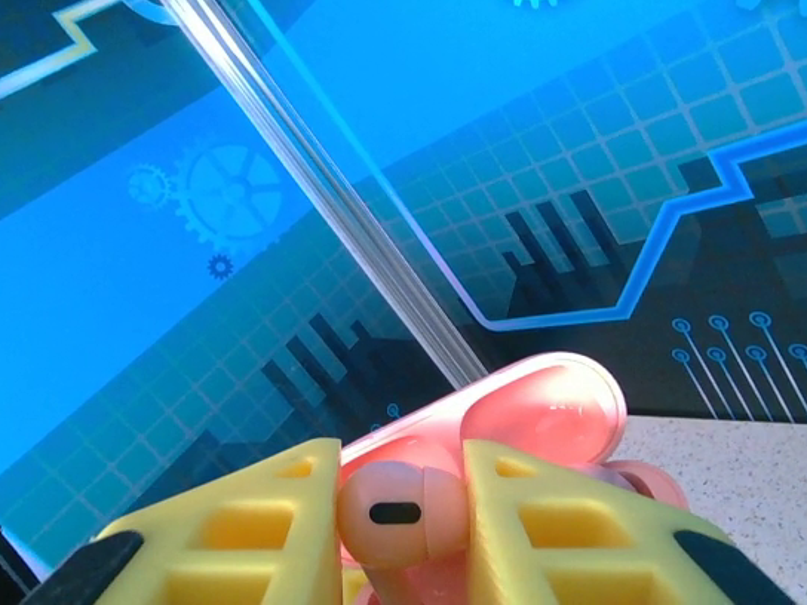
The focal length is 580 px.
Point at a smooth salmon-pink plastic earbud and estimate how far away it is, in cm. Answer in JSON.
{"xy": [401, 512], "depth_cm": 7.7}
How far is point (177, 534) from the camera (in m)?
0.06
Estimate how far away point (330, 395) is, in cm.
74.1
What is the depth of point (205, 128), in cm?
70.5
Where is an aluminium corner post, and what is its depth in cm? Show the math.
Position in the image: (206, 25)
Endpoints: (269, 145), (302, 120)
Apparent span = √((302 - 269)² + (145 - 120)²) = 41 px
Real span ≈ 5.3 cm
Distance from the camera = focal length · real span / apparent span = 580 · 5.3 / 41 = 75.0 cm
